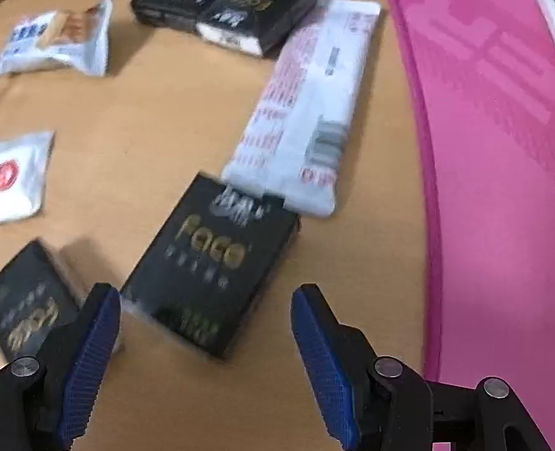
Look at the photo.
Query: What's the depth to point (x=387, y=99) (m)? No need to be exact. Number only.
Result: 0.19
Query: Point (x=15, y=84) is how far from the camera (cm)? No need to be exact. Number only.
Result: 23
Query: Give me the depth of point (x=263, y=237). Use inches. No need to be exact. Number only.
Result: 6
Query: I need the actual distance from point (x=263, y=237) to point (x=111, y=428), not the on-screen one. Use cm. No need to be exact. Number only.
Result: 10
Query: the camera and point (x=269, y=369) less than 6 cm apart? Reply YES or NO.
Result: NO
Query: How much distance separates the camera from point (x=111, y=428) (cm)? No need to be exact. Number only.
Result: 13
